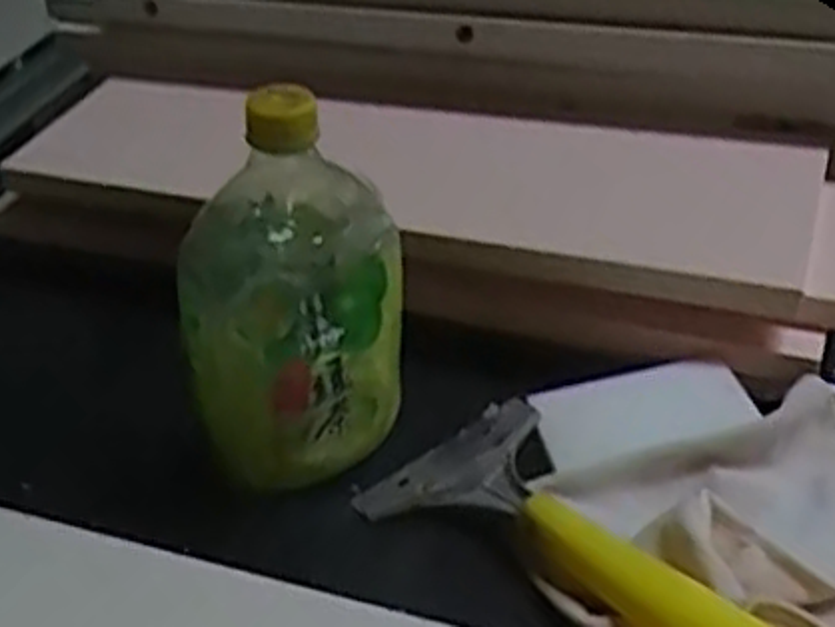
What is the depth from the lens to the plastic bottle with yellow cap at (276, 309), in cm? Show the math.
Edges: (289, 83), (289, 489)
Actual span across the view ≈ 18.8 cm
Apparent span = 489 − 83 = 406 px
Focal length ≈ 1180 px
Depth = focal length × actual span ÷ apparent span = 1180 × 18.8 ÷ 406 = 54.6 cm
